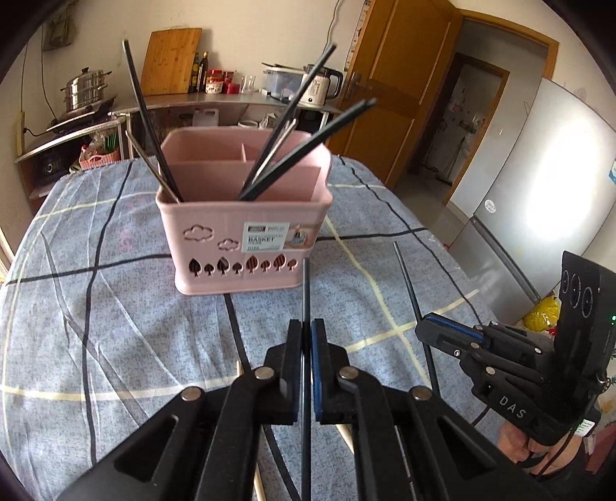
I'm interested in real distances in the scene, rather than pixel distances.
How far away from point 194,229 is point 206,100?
105.1 cm

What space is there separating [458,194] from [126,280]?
3104mm

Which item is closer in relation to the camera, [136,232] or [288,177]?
[288,177]

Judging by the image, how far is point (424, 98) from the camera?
4.069 ft

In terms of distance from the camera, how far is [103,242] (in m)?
0.226

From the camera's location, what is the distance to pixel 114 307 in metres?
0.184

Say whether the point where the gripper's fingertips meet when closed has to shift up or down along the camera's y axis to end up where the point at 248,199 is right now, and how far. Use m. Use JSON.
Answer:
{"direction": "up", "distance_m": 0.083}

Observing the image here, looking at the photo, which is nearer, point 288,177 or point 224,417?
point 224,417

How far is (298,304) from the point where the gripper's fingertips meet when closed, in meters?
0.116

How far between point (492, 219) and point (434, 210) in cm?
176.7

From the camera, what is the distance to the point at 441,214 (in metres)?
2.320

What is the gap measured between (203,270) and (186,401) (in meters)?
0.167

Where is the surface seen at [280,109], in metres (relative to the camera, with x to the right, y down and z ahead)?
(-0.145, -0.921, 1.181)

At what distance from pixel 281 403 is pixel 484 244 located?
3.453ft

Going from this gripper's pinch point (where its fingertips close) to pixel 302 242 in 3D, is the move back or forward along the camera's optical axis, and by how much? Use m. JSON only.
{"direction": "forward", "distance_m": 0.089}

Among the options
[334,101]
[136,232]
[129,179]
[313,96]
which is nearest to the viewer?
[136,232]

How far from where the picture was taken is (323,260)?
11.93 inches

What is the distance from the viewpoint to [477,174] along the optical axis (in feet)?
6.657

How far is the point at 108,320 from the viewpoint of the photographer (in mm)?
172

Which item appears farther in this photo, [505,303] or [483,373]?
[505,303]

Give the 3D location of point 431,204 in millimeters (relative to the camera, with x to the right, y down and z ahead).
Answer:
(1462, -691, 2386)

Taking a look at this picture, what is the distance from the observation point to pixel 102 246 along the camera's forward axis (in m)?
0.223

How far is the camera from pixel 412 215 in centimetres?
44.0

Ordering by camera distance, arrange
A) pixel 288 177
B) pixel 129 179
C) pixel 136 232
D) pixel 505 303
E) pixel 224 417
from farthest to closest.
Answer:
1. pixel 505 303
2. pixel 129 179
3. pixel 136 232
4. pixel 288 177
5. pixel 224 417

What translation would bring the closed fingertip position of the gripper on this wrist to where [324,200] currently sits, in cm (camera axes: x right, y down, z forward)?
(1.7, -8.8, 6.2)

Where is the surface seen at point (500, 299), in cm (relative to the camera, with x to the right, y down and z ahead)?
(81.3, 14.2, 72.5)

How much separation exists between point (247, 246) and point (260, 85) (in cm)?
147.7
